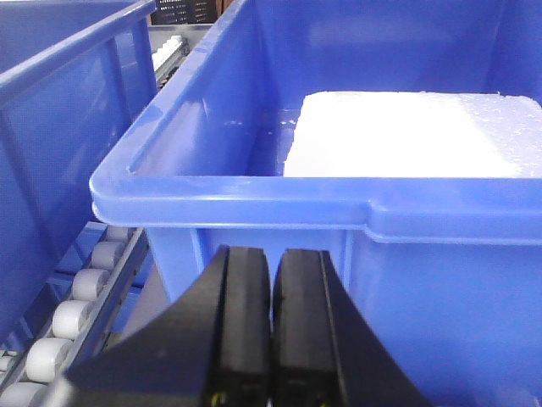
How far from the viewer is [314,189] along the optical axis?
0.513ft

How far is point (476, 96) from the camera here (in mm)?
454

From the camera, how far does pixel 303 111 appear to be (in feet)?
1.440

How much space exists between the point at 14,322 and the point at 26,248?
0.054m

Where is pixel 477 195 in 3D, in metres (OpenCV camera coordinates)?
(0.077, 0.004, 0.150)

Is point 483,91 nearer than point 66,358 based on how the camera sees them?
No

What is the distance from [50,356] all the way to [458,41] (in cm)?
56.7

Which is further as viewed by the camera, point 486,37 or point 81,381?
point 486,37

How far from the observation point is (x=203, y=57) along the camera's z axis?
1.047 feet

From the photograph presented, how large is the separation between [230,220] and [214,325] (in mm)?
83

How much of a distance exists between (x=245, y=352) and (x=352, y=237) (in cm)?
10.0

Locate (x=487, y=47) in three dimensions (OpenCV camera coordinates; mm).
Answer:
(293, -179, 545)

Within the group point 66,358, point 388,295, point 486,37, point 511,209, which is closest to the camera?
point 511,209

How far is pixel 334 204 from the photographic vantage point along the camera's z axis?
0.152 meters

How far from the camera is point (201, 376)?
2.40 inches

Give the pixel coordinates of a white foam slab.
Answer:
(407, 136)

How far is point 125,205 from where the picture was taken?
0.161 meters

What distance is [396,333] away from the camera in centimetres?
20.7

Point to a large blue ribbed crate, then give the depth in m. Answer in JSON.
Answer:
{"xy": [339, 237], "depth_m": 0.171}
